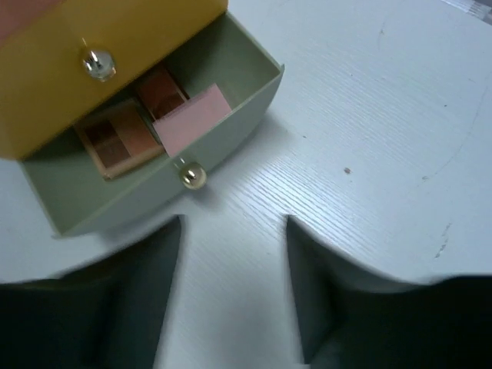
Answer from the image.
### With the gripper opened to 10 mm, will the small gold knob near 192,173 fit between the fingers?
no

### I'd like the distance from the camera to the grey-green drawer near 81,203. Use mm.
Depth: 253 mm.

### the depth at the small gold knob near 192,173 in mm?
I'd estimate 252 mm.

